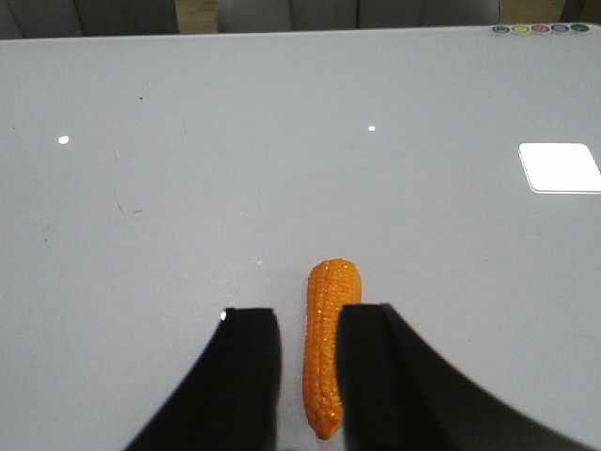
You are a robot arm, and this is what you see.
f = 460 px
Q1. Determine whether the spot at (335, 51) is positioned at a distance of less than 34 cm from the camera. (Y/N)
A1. N.

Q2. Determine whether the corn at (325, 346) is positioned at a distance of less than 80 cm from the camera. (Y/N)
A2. Y.

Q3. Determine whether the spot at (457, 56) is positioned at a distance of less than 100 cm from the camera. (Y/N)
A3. Y.

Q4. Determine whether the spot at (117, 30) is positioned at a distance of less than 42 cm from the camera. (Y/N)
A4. N.

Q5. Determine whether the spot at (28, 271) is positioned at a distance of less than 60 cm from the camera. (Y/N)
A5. Y.

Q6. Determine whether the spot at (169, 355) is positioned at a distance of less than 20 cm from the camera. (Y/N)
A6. N.

